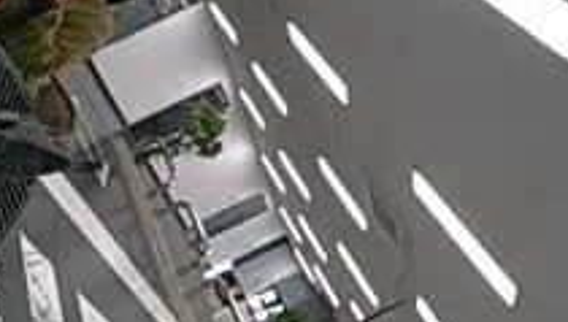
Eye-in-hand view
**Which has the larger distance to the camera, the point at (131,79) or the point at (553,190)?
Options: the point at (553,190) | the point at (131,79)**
the point at (131,79)

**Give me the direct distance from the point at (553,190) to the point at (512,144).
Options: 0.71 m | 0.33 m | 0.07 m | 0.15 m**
0.33 m

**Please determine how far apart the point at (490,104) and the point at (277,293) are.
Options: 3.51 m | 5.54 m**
5.54 m

